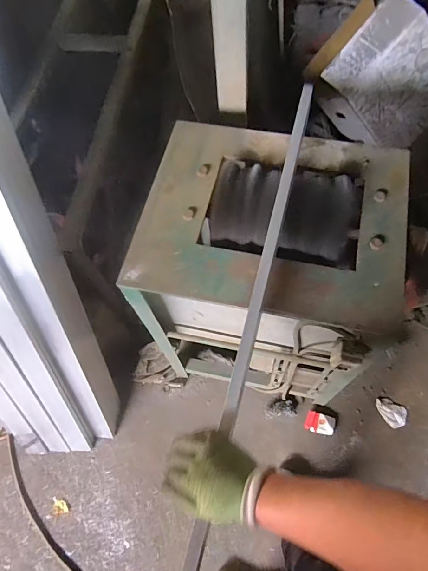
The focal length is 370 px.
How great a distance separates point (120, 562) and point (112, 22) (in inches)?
84.22

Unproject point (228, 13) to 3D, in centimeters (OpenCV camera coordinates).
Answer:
(3.4, -59.4, 86.1)

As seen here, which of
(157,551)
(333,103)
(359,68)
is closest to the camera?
(157,551)

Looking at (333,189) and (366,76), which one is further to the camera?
(366,76)

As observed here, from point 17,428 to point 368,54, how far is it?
5.752ft

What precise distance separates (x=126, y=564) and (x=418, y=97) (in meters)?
1.955

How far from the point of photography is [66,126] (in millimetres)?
1450

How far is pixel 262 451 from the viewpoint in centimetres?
126.8

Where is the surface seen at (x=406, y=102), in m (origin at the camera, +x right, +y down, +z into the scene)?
(0.740, -0.696, 1.450)

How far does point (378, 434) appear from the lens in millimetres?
1279

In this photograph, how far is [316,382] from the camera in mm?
1167

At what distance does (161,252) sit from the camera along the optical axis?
793 mm

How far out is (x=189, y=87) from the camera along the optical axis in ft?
5.584

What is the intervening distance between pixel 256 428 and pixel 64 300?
0.832 meters

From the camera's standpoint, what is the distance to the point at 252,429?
1.367 meters

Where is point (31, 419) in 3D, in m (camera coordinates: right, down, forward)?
(-0.577, 0.428, 1.176)

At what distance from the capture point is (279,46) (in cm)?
176.1

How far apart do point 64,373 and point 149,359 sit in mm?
360

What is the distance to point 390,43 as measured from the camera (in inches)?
52.43

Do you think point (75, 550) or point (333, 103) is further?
point (333, 103)

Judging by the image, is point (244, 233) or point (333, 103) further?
point (333, 103)

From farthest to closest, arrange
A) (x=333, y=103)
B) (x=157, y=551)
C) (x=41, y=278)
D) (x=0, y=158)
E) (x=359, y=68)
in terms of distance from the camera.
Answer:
(x=333, y=103)
(x=359, y=68)
(x=157, y=551)
(x=41, y=278)
(x=0, y=158)

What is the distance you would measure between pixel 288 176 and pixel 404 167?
1.132ft
